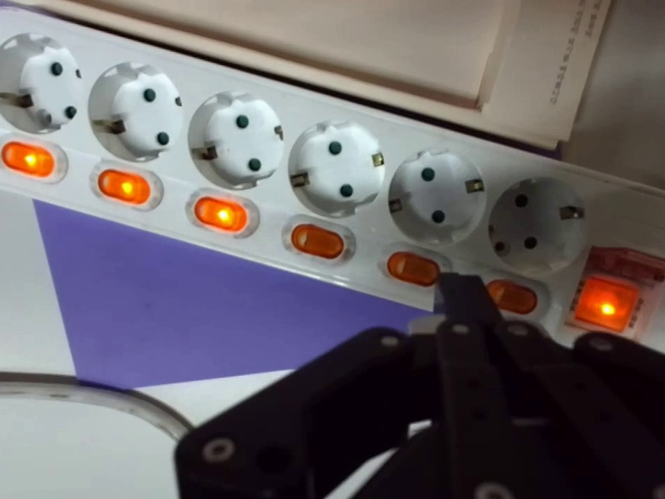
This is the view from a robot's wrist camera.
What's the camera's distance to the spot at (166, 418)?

0.27 meters

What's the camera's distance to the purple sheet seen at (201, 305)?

0.26 meters

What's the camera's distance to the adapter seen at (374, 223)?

0.21 meters

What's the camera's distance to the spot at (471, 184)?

0.21 meters

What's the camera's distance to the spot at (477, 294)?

0.15 meters

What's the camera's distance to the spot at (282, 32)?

0.23 meters

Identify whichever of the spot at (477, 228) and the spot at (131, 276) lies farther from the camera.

The spot at (131, 276)

